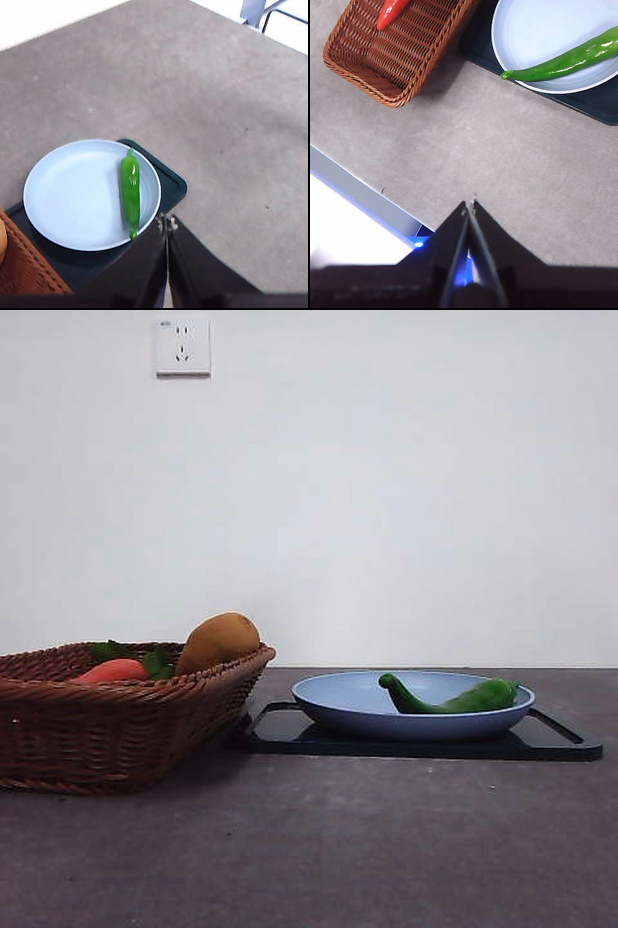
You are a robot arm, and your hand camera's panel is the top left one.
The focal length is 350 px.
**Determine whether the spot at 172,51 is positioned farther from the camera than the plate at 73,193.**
yes

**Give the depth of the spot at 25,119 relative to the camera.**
66.5 centimeters

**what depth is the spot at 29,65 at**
77.7 centimeters

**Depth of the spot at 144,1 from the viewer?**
103.7 centimeters

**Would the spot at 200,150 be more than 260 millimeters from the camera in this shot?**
yes

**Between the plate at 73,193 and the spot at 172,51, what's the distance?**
47.8 centimeters

